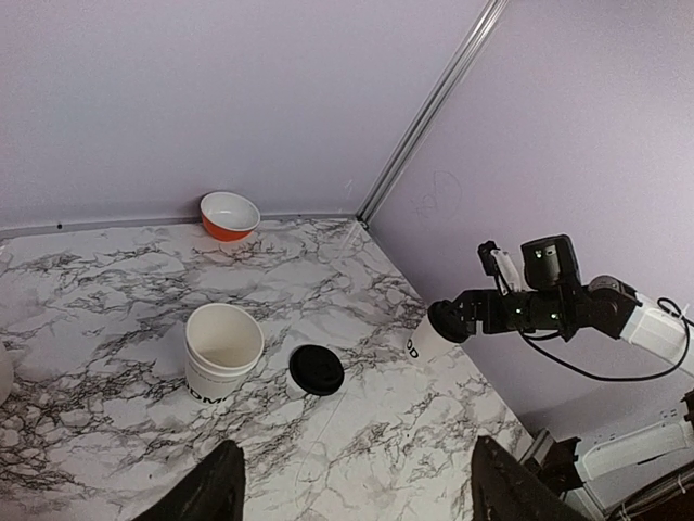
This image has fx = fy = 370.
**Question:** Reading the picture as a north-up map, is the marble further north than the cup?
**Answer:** No

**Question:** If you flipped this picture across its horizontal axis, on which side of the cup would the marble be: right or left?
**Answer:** Left

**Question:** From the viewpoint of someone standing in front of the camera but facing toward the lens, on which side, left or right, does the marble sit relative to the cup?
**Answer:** Right

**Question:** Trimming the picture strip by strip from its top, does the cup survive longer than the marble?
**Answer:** No

